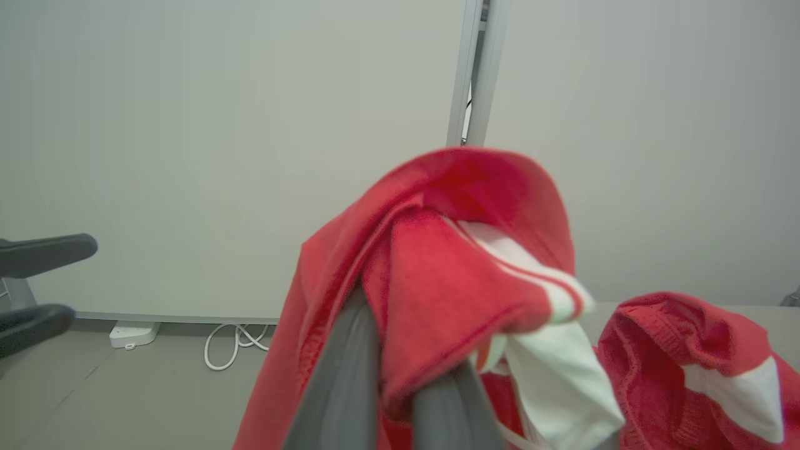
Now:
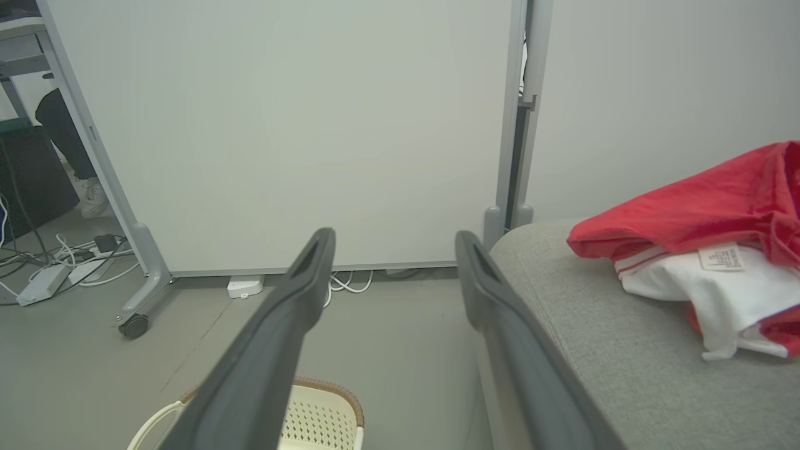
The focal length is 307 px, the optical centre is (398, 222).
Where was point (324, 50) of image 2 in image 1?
[250, 79]
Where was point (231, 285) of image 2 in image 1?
[115, 331]
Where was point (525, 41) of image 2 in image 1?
[469, 102]
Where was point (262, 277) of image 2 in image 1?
[156, 325]
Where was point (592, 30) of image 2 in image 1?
[534, 101]
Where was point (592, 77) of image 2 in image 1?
[531, 146]
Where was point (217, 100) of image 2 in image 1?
[114, 116]
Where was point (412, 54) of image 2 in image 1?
[350, 97]
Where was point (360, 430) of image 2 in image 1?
out of view
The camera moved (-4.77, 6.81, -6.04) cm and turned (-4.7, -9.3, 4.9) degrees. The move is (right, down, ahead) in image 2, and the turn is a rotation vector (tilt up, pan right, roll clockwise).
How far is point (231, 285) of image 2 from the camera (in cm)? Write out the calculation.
In image 1: (115, 331)
Lens distortion: too large to triangulate
Estimated depth ≈ 89.8 cm
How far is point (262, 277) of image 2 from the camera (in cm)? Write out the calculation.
In image 1: (156, 325)
Lens distortion: small
Corrected for the turn = (156, 325) rotated by (4.7, 9.3, -4.9) degrees = (240, 305)
Shift in y = 305 - 277 = 28 px
Pixels from centre = 305 - 222 = 83 px
Depth = (focal length × move down - pixels from centre × move ahead) / shift = (307 × 6.81 - 83 × (-6.04)) / 28 = (2090.67 - (-501.32)) / 28 = 2591.99 / 28 = 92.6 cm
